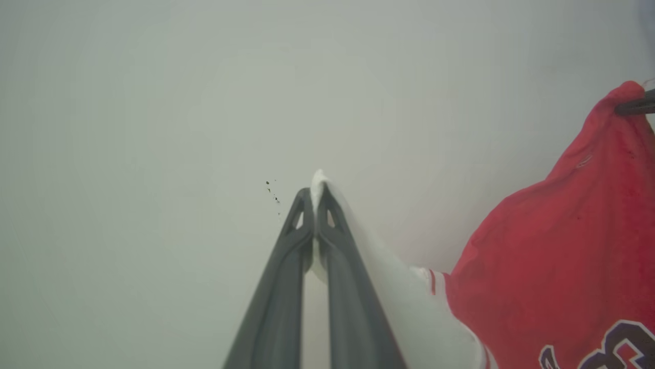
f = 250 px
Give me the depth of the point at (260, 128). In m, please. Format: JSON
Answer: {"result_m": 0.324}
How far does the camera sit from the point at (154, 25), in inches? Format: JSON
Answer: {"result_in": 11.8}
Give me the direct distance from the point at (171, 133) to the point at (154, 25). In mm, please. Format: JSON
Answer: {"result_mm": 134}
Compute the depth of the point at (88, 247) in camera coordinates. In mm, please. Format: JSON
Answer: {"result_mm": 305}
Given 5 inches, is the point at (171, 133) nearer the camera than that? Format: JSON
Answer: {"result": false}
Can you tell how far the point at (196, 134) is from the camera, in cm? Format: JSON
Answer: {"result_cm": 31.7}
